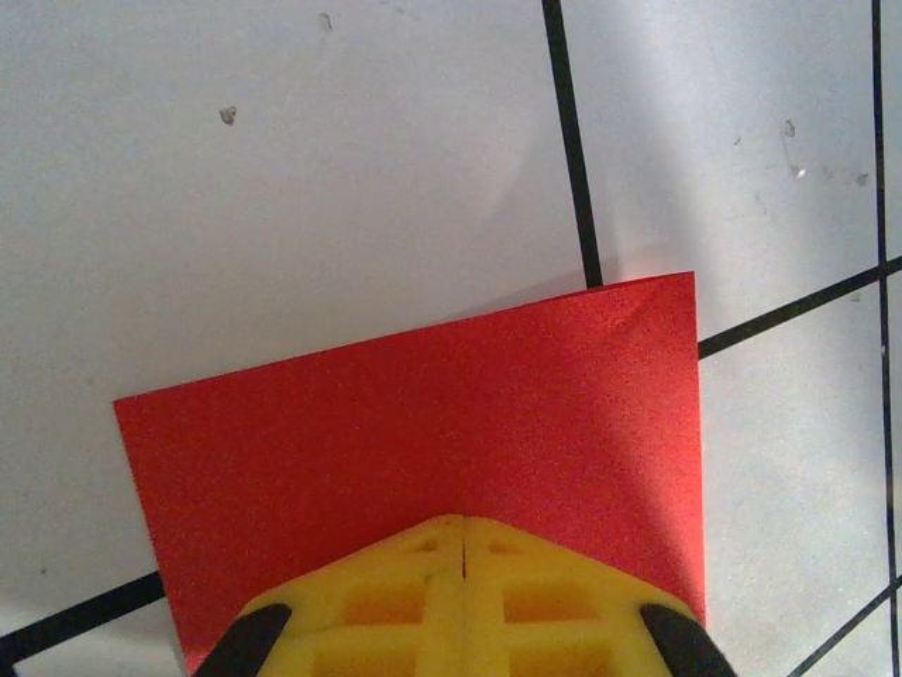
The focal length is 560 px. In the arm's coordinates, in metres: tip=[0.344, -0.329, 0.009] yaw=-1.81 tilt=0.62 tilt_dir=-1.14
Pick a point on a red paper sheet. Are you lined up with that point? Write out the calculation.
Red paper sheet: at (543, 416)
Where the gripper would land if it went straight down: (454, 542)
Offset right in the image ~ 0.013 m
Offset up in the image ~ 0.022 m
Image right, in the arm's axes = (cos(yaw), sin(yaw)) = (cos(-1.81), sin(-1.81)) = (-0.237, -0.972)
Image up, in the arm's axes = (-sin(yaw), cos(yaw)) = (0.972, -0.237)
Move = offset right * image right + offset up * image up = 0.013 * (-0.237, -0.972) + 0.022 * (0.972, -0.237) = (0.018, -0.018) m
Goal = tip + move = (0.344, -0.329) + (0.018, -0.018) = (0.362, -0.347) m
Distance to move = sqrt(0.018**2 + (-0.018)**2) = 0.025 m
Lined up (within 0.02 m)? 0.025 >= 0.02, so no
